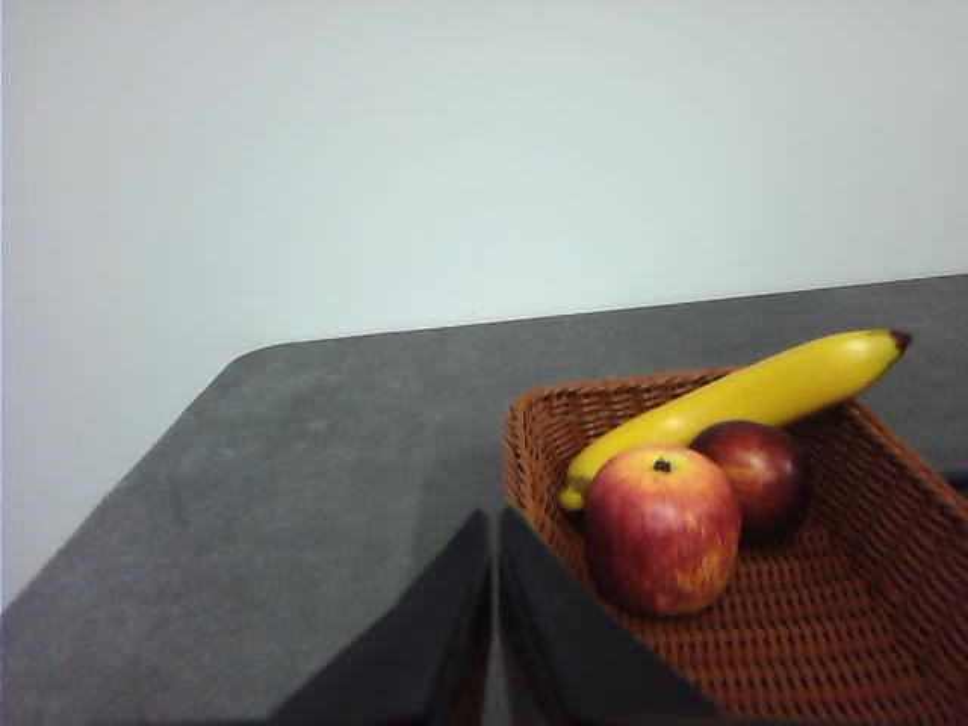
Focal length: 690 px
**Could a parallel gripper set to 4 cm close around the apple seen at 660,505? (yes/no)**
No

